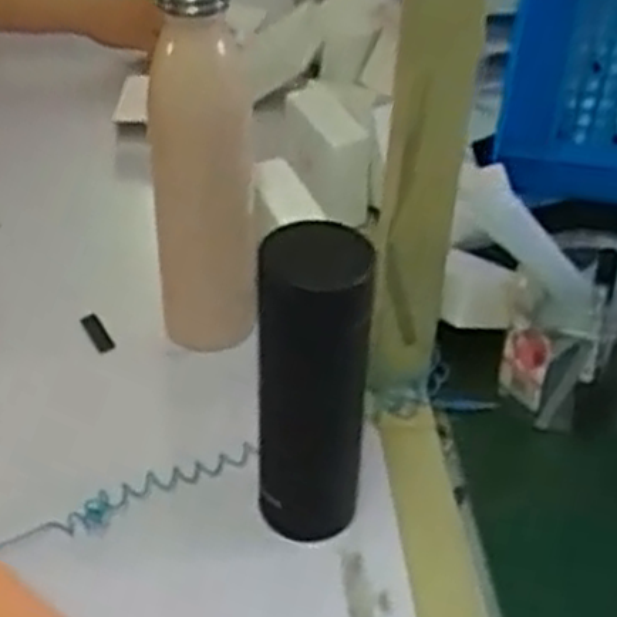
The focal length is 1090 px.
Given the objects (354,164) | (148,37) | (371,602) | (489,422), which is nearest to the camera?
(371,602)

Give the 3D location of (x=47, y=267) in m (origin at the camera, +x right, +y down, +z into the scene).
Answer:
(-0.222, -0.034, 0.904)

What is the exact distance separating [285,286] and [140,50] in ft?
2.198

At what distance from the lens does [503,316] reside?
0.843 meters

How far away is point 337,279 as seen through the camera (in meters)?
0.577

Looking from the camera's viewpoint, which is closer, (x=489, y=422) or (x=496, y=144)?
(x=489, y=422)

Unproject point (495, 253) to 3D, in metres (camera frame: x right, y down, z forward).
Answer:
(0.152, -0.045, 0.926)

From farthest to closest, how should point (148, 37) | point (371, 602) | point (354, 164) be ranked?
point (148, 37) > point (354, 164) > point (371, 602)

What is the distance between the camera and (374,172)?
3.034 ft

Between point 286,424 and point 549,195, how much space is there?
466mm

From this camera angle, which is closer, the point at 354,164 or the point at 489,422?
the point at 489,422

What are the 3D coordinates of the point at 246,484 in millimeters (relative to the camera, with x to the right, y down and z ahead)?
(-43, 122, 753)

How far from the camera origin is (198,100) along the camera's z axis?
72.8 cm

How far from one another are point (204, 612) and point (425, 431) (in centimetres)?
21.0

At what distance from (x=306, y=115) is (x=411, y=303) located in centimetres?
27.1

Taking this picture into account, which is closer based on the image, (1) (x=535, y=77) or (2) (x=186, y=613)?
(2) (x=186, y=613)

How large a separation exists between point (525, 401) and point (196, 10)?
367 millimetres

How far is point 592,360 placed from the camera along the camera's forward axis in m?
0.779

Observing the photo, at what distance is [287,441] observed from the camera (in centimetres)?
66.6

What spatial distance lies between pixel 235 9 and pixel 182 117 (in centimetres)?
62.4

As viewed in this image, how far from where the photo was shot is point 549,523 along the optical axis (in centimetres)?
85.0

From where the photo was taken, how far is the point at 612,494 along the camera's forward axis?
841 mm

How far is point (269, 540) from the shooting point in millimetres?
720
